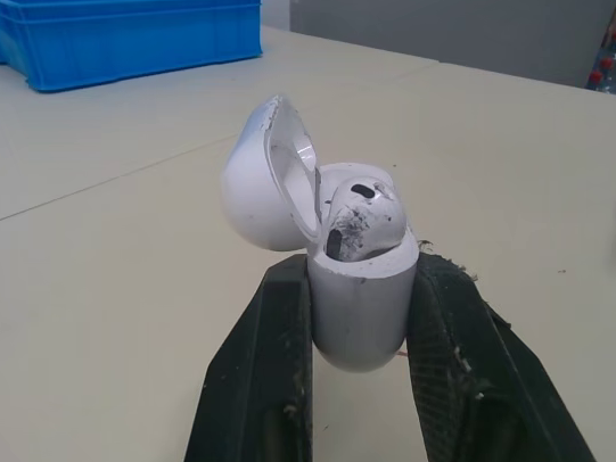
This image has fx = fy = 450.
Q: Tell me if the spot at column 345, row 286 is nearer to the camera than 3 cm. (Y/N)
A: N
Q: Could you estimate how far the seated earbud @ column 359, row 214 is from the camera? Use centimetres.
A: I'd say 7.6 cm.
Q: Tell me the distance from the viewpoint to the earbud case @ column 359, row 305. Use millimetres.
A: The earbud case @ column 359, row 305 sits about 76 mm away.
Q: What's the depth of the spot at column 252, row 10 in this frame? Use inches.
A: Its depth is about 24.0 in.
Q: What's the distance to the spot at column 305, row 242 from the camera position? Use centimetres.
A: The spot at column 305, row 242 sits about 7.9 cm away.
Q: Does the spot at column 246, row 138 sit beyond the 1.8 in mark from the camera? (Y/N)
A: Y
